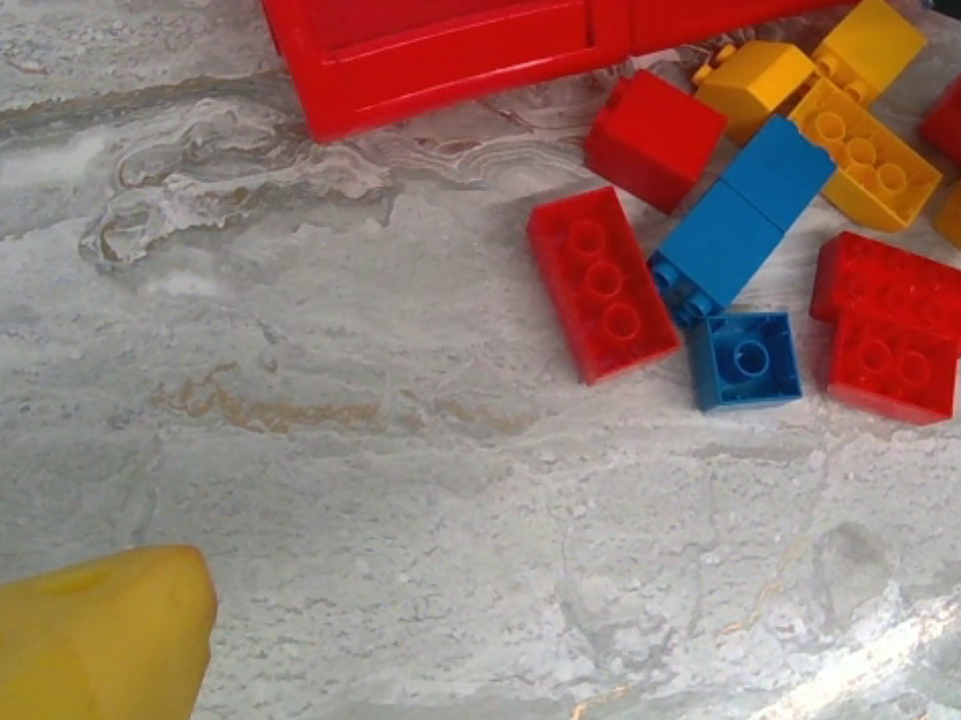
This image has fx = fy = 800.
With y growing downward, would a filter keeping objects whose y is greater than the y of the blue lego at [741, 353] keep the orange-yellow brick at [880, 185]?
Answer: no
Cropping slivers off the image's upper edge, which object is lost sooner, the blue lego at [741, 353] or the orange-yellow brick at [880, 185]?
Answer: the orange-yellow brick
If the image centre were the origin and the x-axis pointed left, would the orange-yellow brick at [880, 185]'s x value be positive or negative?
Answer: negative
